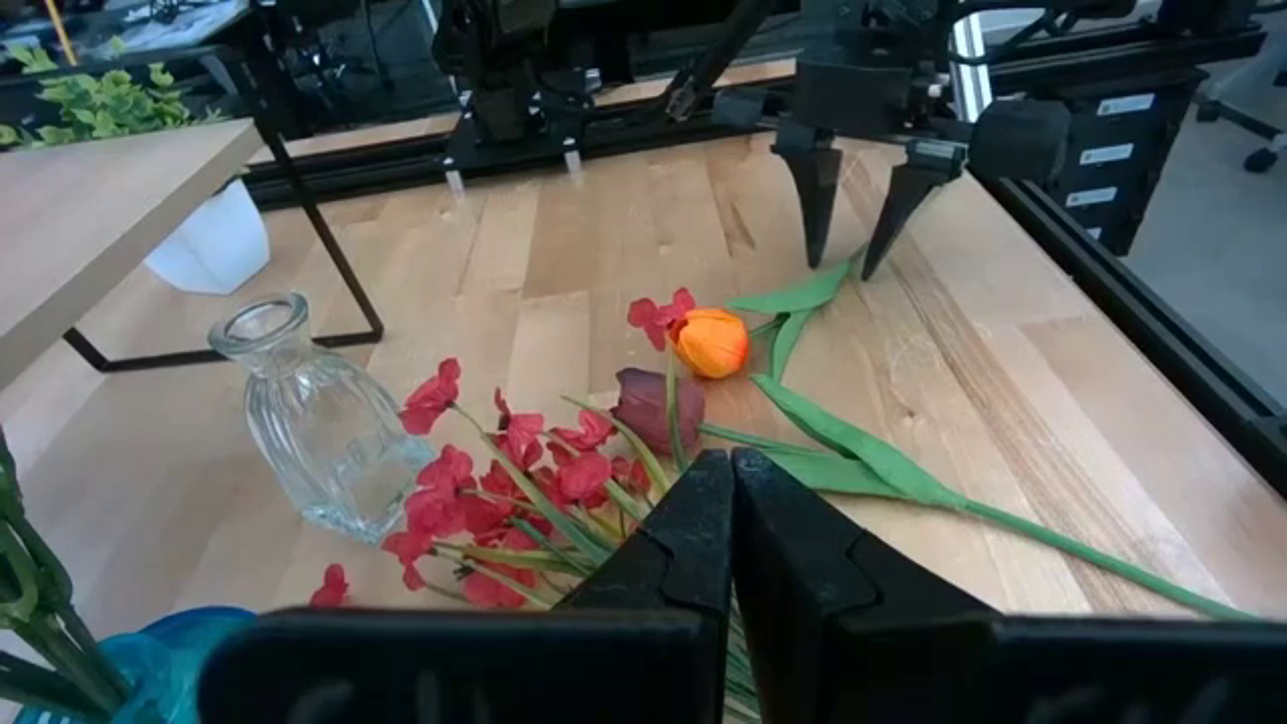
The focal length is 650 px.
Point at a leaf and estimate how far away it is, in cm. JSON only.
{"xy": [859, 445], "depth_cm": 28.7}
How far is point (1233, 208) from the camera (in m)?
1.787
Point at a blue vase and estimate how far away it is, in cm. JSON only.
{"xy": [157, 654], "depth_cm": 17.5}
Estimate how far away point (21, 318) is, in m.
0.201
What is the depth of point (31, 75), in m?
0.397
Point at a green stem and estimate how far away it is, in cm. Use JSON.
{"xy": [1008, 519], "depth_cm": 26.8}
